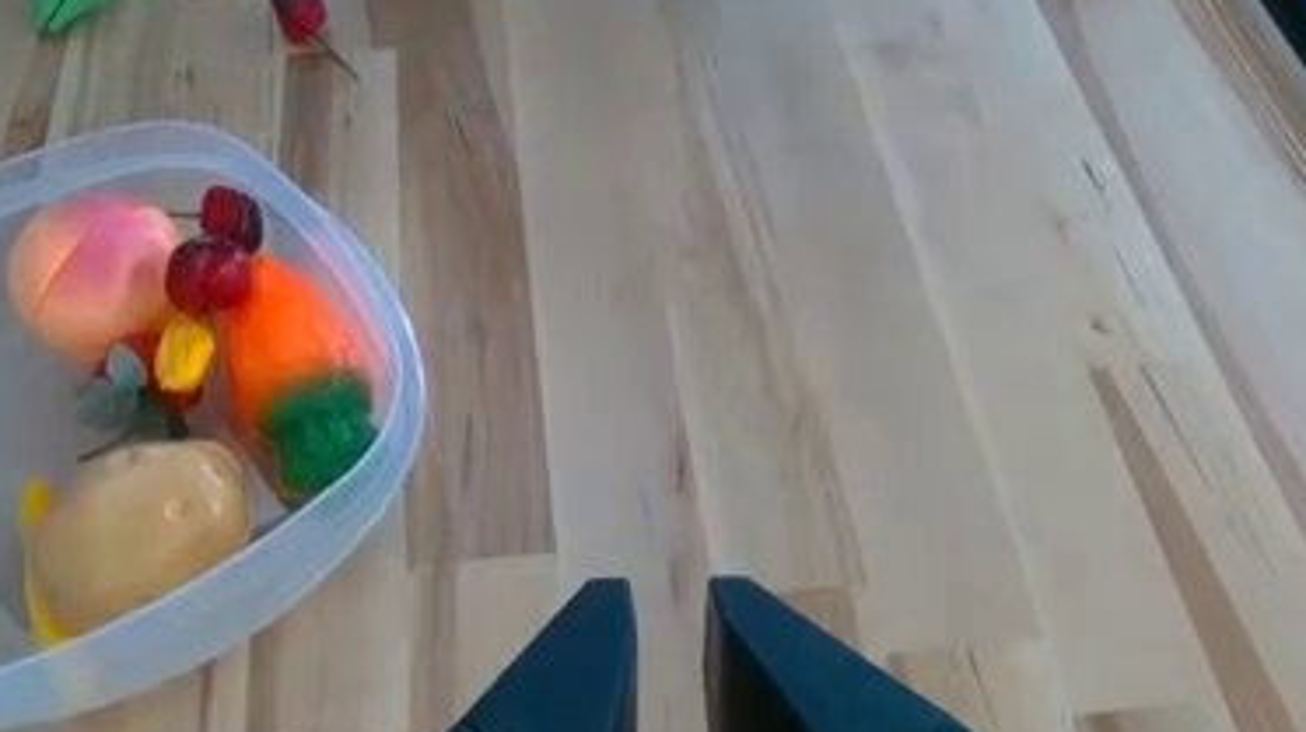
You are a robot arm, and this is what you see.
Input: In this image, is the peach-pink ball at column 99, row 239 narrower than 0.1 metres? Reply YES or NO.
Output: YES
Input: Estimate the camera's range to the peach-pink ball at column 99, row 239. (Unit: m)
Output: 0.334
